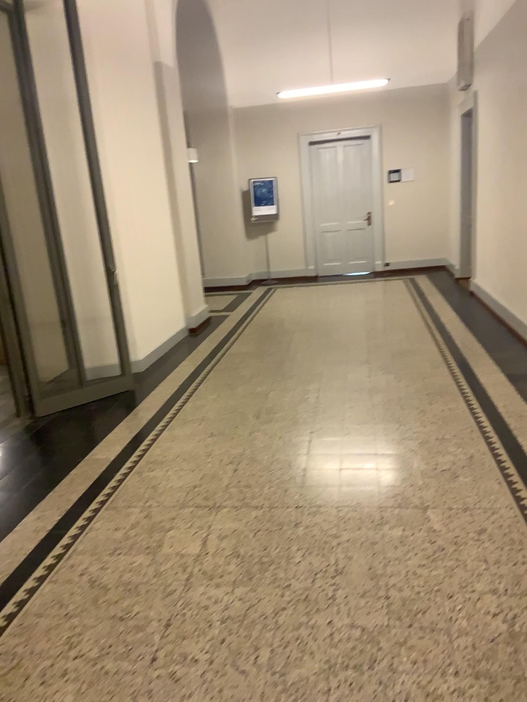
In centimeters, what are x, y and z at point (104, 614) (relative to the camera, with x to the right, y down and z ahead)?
(-61, 105, 226)

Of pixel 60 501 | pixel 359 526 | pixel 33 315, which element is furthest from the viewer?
pixel 33 315

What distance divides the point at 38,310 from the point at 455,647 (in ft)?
12.2

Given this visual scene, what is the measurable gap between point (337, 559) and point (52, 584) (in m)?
1.21

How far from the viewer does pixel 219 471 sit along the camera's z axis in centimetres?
336

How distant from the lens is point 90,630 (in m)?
2.18

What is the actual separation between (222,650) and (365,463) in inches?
59.8

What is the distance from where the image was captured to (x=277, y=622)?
2133mm

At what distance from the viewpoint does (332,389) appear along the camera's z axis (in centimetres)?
457

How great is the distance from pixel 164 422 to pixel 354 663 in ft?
8.27

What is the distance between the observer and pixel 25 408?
14.8 ft

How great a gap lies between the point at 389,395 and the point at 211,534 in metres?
2.08

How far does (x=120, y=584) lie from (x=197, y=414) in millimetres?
1911

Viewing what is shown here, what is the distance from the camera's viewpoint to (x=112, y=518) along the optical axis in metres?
2.96

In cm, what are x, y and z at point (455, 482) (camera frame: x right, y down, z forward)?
(99, 71, 299)

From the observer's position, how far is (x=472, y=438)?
348 centimetres

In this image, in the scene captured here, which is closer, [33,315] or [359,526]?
[359,526]

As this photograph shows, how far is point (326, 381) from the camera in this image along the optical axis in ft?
15.6

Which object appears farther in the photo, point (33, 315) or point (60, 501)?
point (33, 315)

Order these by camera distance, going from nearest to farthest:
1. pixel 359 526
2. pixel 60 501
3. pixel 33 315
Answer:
pixel 359 526 < pixel 60 501 < pixel 33 315

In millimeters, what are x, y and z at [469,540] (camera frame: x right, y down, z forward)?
(887, 844, 2508)

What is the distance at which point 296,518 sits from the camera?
2801mm
